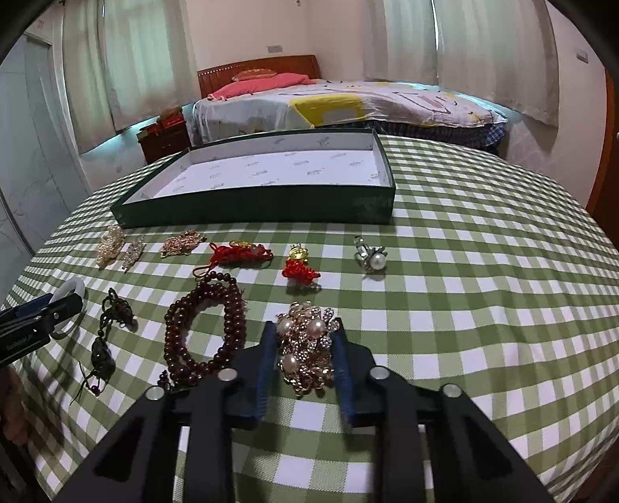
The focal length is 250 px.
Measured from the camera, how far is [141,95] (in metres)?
1.516

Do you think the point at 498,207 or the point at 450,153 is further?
the point at 450,153

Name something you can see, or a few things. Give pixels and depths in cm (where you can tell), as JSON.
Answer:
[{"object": "dark red bead bracelet", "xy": [207, 326]}, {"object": "pearl ring", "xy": [371, 258]}, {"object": "dark green box", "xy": [270, 203], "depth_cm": 19.9}]

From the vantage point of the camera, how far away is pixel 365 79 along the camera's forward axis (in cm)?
177.1

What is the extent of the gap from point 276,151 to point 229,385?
14.42 inches

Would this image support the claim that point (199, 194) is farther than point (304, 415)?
Yes

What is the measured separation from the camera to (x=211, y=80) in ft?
6.019

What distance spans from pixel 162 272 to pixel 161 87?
2.476m

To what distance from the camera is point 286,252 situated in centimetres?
18.0

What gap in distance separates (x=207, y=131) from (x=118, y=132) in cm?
107.0

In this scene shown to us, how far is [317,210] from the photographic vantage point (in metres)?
0.198

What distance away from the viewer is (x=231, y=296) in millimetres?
141

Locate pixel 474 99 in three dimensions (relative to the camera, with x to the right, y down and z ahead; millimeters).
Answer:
(1052, -995, 1052)

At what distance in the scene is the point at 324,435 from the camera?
8.2cm

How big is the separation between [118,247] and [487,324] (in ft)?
1.120

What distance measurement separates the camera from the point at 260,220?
21.4 centimetres

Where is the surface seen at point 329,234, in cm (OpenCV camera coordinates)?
(1.6, -1.4, 19.3)

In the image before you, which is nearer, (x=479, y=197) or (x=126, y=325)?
(x=126, y=325)
